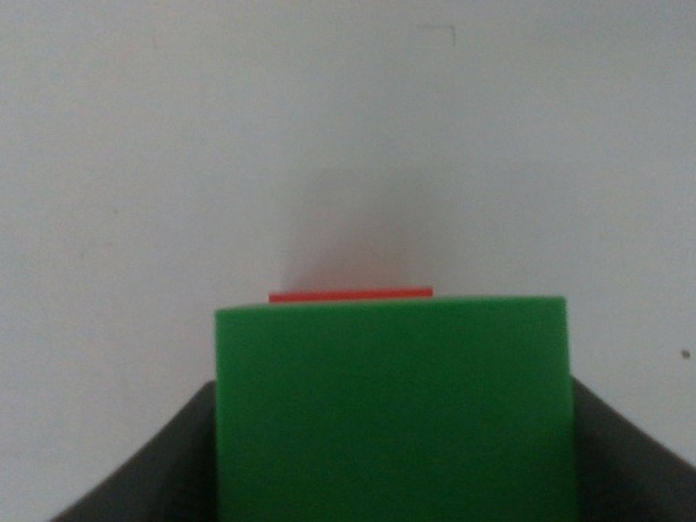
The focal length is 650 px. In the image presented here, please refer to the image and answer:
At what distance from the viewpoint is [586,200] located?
253 millimetres

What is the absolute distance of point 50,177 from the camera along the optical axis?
25.0cm

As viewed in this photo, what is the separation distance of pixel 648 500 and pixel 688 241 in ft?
0.68

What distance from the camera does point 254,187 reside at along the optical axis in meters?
0.25

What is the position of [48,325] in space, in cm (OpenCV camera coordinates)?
(-10.9, 2.3, 24.5)

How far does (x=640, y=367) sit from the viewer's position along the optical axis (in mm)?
246

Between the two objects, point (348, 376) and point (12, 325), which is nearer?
point (348, 376)

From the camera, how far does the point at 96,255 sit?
248 millimetres

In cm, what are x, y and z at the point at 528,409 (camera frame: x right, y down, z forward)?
(2.9, 2.4, 10.6)

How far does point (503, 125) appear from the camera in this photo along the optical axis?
0.840ft

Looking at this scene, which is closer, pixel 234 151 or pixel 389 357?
pixel 389 357

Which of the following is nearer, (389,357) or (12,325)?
(389,357)

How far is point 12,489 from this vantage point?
9.40 inches

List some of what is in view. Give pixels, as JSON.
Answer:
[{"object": "thin red strip", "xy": [353, 296]}]

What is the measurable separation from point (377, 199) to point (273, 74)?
63 mm

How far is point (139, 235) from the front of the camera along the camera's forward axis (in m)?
0.25

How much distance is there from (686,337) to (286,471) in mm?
199

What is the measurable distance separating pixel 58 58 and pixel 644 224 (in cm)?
23.3
